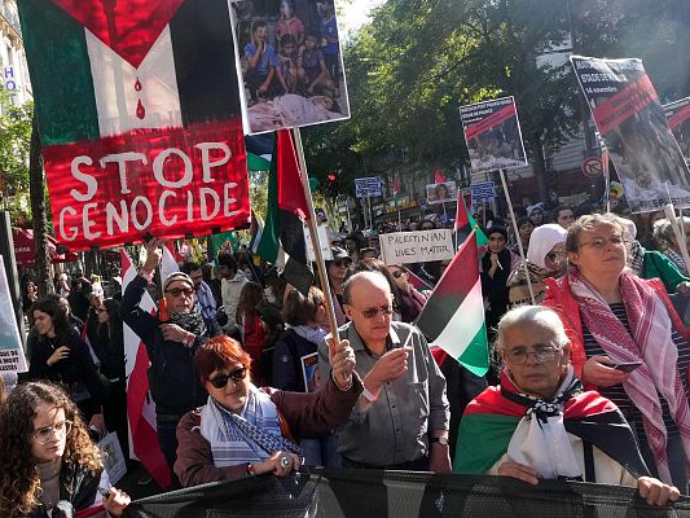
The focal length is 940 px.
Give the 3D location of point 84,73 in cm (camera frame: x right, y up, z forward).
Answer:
(-112, 80, 403)

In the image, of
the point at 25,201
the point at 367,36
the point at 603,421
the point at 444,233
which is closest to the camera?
the point at 603,421

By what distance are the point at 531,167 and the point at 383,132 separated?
16832mm

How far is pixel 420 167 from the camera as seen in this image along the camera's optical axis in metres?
35.7

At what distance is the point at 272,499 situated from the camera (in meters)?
3.24

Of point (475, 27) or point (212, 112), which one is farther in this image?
point (475, 27)

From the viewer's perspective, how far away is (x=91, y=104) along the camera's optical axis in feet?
13.2

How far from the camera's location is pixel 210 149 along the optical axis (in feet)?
13.3

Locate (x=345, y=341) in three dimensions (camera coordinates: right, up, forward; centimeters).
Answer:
(0, -31, 352)

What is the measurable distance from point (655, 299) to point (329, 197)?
5279cm

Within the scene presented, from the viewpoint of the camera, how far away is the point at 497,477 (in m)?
2.99

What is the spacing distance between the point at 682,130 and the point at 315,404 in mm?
6055

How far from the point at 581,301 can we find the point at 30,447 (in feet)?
7.31

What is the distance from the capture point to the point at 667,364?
3760mm

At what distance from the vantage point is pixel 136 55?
13.3 feet

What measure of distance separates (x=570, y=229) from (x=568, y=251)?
0.41 ft

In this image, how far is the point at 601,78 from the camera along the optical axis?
4.58m

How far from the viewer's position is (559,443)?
9.88 ft

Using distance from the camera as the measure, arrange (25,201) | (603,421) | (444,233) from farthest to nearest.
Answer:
(25,201) > (444,233) > (603,421)

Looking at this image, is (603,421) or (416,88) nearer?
(603,421)

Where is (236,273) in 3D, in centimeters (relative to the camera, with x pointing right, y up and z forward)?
(-149, -20, 1283)

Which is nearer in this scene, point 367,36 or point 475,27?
point 475,27

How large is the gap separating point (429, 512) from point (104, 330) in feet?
20.9
